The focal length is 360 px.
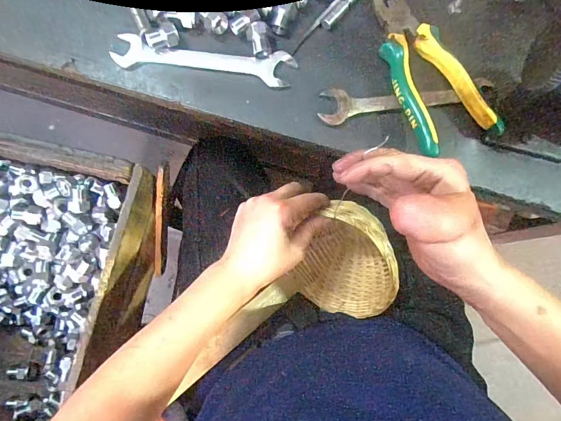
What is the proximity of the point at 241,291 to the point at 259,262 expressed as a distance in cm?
3.1

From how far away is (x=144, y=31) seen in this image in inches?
14.31

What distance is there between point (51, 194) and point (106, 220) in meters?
0.067

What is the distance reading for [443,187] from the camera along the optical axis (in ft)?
0.837

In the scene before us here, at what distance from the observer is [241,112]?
373mm

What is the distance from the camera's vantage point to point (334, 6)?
0.379 metres

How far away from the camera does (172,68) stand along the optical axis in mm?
371

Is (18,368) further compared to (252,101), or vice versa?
(18,368)

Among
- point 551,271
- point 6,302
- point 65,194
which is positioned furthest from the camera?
point 551,271

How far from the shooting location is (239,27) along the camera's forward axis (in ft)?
1.196

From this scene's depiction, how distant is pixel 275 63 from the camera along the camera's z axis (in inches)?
14.51

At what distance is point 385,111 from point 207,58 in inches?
7.43

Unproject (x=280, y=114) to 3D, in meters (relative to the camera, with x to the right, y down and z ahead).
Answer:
(0.000, -0.097, 0.371)

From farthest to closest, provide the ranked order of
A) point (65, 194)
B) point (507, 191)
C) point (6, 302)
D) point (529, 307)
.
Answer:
point (6, 302), point (65, 194), point (507, 191), point (529, 307)

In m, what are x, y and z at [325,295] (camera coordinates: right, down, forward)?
(0.057, 0.107, 0.460)

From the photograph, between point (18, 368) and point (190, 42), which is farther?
point (18, 368)

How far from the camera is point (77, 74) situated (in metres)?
0.377

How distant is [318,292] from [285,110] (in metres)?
0.228

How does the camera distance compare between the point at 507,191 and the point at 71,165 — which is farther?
the point at 71,165

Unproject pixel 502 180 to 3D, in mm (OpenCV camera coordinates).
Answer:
(227, -31, 373)

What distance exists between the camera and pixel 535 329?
0.247 m

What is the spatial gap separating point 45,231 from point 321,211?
13.15 inches

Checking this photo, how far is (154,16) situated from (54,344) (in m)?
0.422
